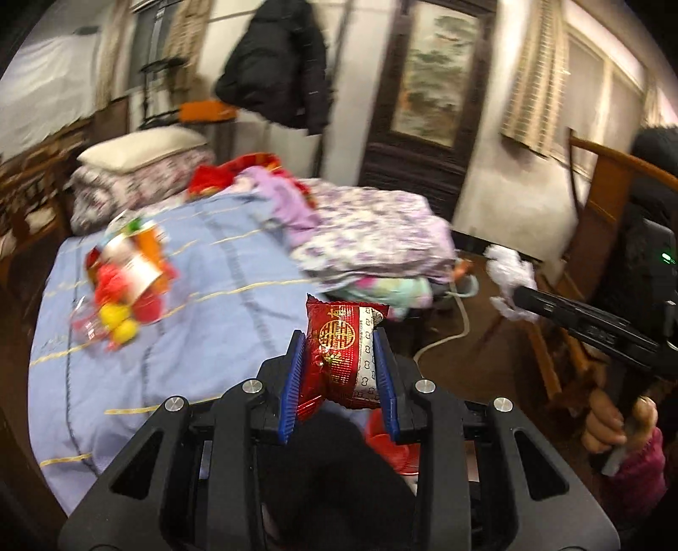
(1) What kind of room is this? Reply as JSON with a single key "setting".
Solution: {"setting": "bedroom"}
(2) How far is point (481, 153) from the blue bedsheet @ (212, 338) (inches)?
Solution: approx. 68.8 in
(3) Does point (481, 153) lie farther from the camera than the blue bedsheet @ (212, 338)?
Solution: yes
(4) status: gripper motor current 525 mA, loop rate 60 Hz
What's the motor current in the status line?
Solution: 525 mA
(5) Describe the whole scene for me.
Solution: A gripper with blue-lined jaws is holding a shiny wrapped item in a cluttered bedroom. Behind it is a bed with a blue cover, a blurry pile of colorful items and some folded floral bedding. A dark jacket hangs at the back, and on the right a person's hand holds a black device near a wooden chair.
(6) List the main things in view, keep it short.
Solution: gripper, red packet, bed, pillow, floral bedding, colorful pile, dark jacket, curtains, wooden chair, hand with black device
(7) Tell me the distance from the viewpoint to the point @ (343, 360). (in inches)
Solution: approx. 4.1 in
